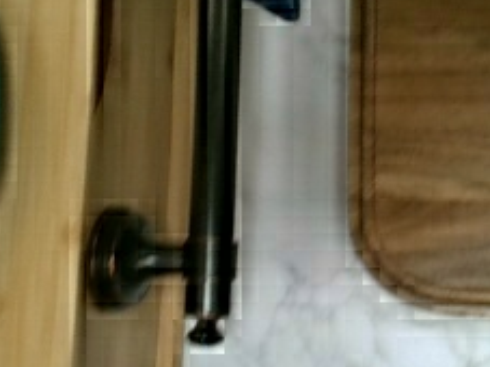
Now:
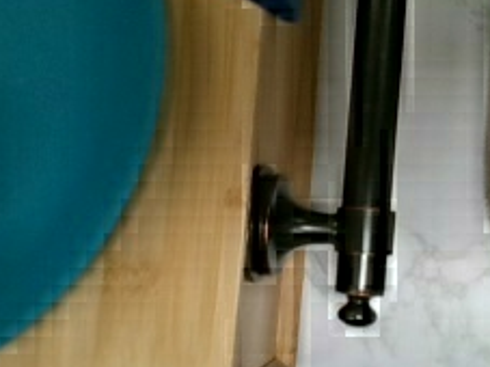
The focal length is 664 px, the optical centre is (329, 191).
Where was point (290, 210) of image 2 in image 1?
[134, 244]
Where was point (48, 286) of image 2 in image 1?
out of view
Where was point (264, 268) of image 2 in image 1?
[114, 301]
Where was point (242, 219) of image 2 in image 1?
[75, 252]
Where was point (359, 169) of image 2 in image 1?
[200, 205]
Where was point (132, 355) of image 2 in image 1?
out of view
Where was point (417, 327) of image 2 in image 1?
[291, 353]
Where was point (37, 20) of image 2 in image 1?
out of view
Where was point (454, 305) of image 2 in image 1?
[323, 330]
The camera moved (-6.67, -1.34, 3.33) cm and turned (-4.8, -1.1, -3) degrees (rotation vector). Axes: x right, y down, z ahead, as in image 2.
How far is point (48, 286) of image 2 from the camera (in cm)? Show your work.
Match in image 1: out of view, so can't triangulate
Depth ≈ 23.1 cm
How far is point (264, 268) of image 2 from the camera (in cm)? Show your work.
Match in image 1: (114, 301)
Lens distortion: small
Corrected for the turn = (114, 301) rotated by (4.8, 1.1, 3) degrees = (126, 233)
Disparity in x = 126 − 264 = -138 px
Pixels from centre = 126 − 329 = -203 px
Depth = (focal length × move right − pixels from centre × move ahead) ÷ disparity = (664 × (-6.67) − (-203) × 3.33) ÷ (-138) = (-4428.88 − (-675.99)) ÷ (-138) = -3752.89 ÷ (-138) = 27.2 cm
